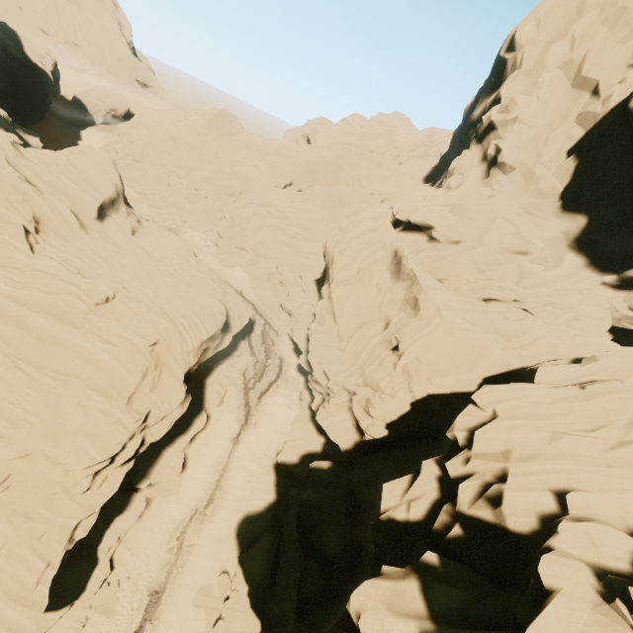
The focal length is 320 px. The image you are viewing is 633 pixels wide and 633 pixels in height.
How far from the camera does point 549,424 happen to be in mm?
10570

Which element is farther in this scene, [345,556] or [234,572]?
[234,572]

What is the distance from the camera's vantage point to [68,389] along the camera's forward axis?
16.5 metres

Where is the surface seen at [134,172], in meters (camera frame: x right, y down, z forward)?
(-29.96, -23.63, 51.97)

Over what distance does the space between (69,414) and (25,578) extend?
739 centimetres

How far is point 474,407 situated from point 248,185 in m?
44.7

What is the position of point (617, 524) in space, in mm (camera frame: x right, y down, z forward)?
(6743, 4661, 7086)

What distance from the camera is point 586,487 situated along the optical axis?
26.5 ft

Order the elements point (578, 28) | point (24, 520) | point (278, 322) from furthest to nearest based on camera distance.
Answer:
point (278, 322), point (578, 28), point (24, 520)

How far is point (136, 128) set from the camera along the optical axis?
5056 centimetres

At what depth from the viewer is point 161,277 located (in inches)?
983

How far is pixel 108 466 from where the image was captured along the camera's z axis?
17609 mm

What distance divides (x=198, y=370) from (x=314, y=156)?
39714 millimetres

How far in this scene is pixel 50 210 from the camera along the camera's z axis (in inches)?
840

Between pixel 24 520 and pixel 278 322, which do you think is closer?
pixel 24 520

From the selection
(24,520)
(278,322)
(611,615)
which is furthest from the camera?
(278,322)

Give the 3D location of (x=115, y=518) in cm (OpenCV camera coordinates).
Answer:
(-1315, 1321, 2067)

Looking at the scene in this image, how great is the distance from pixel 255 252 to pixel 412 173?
96.0 feet

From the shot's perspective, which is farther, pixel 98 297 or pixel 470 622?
pixel 98 297

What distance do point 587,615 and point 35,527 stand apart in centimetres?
2132

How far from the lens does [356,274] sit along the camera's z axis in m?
24.9

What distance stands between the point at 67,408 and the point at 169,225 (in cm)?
3748

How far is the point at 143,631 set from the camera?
18.8 meters
